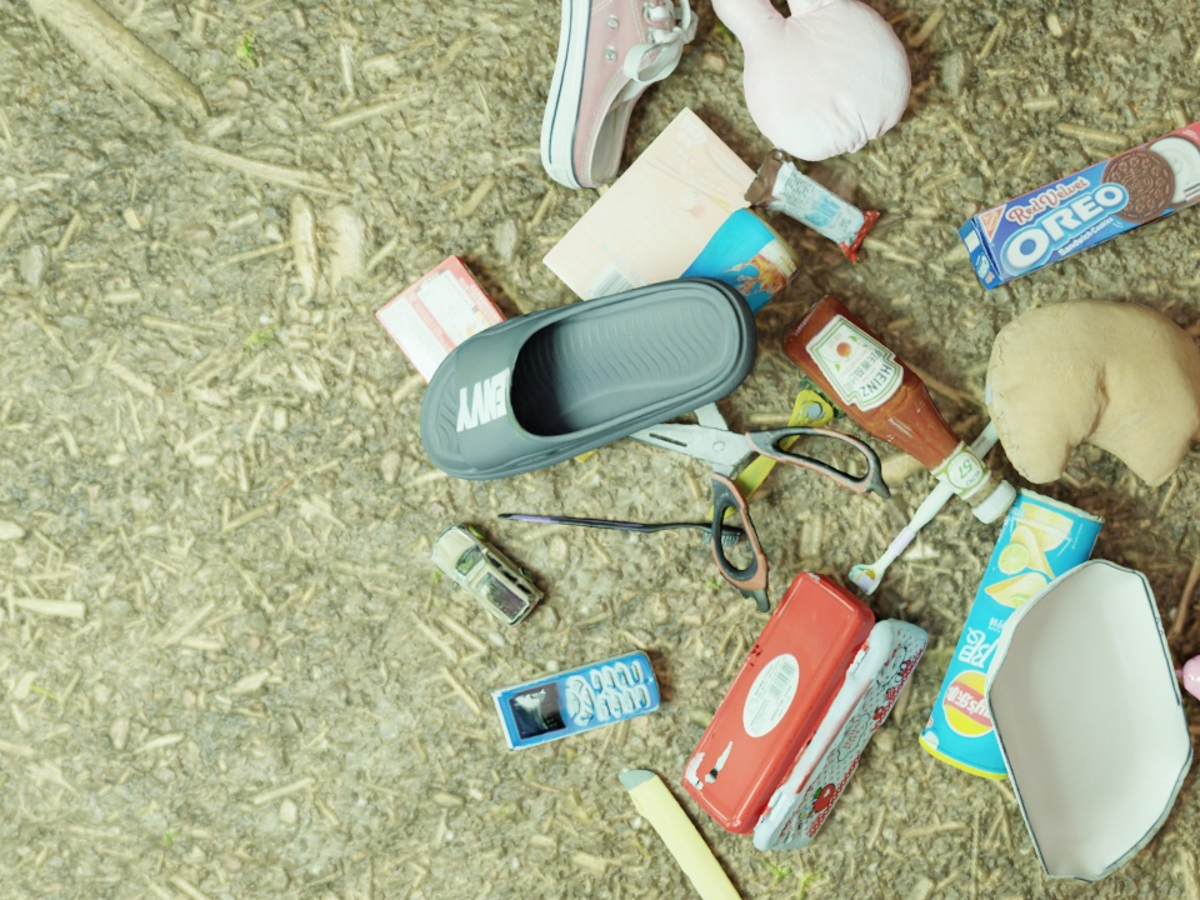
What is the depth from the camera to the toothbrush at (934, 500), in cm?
88.2
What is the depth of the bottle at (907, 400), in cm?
85.0
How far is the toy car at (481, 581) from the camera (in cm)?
87.1
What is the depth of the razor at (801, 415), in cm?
87.4
